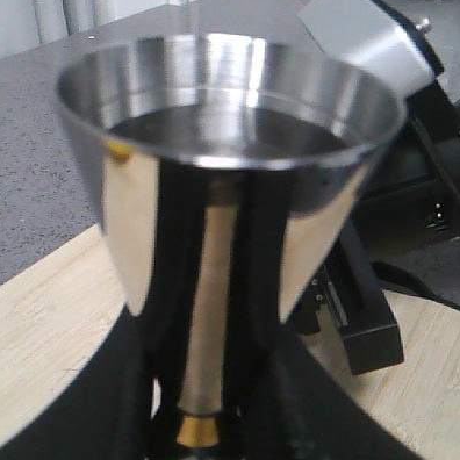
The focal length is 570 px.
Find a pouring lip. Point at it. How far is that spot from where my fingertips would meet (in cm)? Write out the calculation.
Where the fingertips would meet: pixel (200, 340), depth ≈ 11.6 cm
Pouring lip: pixel (339, 157), depth ≈ 6.4 cm
Forward = object depth - fingertip depth = 6.4 - 11.6 = -5.2 cm
Right of the fingertips ≈ 1.6 cm
Down from the fingertips ≈ -3.5 cm
Straight-line distance = √(forward² + right² + down²) = √((-5.2)² + 1.6² + (-3.5)²) = 6.5 cm
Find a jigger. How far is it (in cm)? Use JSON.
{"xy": [229, 149], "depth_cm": 10.3}
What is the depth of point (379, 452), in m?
0.065
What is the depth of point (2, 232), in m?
0.357
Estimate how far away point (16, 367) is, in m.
0.243
